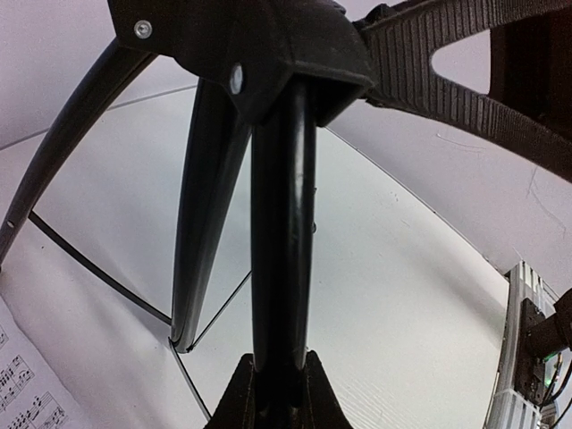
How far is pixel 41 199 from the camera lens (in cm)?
28.2

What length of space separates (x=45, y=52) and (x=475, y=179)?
725 mm

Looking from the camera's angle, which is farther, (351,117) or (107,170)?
(351,117)

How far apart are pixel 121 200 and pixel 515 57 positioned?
364 millimetres

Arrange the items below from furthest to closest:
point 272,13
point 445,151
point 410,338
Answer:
point 445,151
point 410,338
point 272,13

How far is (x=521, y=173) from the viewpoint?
417 mm

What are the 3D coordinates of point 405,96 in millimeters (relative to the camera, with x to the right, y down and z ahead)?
(30, -26, 64)

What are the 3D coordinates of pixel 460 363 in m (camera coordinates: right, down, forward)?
(0.236, 0.198, 0.308)

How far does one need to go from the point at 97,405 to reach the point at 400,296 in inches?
13.84

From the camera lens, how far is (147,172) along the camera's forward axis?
363mm

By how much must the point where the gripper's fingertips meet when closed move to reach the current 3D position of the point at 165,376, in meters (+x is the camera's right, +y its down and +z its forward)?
(-0.093, 0.087, 0.124)

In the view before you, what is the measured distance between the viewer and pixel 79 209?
294mm

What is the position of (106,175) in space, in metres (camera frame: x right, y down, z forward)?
(-0.213, -0.042, 0.339)

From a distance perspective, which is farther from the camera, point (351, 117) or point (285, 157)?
point (351, 117)

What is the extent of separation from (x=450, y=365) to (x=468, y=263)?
8.33 inches

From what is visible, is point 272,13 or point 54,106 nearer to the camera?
point 272,13

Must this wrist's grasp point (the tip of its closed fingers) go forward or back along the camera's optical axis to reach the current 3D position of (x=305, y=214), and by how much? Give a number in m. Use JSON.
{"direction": "back", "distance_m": 0.034}

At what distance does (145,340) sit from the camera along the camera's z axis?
9.15 inches

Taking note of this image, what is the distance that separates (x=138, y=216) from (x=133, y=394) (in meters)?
0.189

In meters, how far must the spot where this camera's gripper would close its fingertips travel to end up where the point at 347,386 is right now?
0.215

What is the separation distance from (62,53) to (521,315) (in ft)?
2.718

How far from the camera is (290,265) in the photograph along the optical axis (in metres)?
0.060

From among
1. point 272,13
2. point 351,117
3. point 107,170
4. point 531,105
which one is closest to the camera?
point 272,13

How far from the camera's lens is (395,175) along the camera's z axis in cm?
55.7

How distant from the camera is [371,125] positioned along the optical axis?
1.858ft

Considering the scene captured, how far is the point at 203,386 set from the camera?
0.222 metres

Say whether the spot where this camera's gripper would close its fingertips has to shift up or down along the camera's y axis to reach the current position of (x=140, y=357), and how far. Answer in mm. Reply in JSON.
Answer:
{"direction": "down", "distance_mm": 73}
